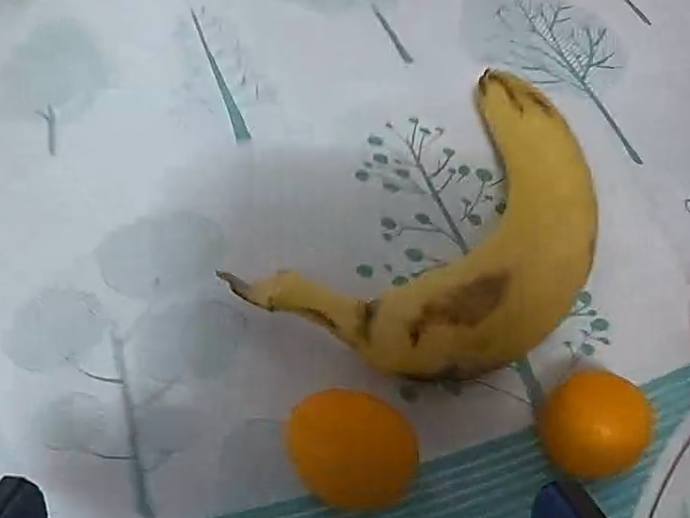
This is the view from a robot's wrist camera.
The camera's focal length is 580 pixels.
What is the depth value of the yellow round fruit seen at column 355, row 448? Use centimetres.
Approximately 14.4cm.
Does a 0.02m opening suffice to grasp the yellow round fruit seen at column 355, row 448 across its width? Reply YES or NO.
NO
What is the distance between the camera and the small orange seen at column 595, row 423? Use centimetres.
Maybe 14.3cm.
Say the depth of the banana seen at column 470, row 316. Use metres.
Roughly 0.156m from the viewpoint.
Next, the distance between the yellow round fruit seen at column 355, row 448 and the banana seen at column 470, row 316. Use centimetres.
Just about 4.9cm.
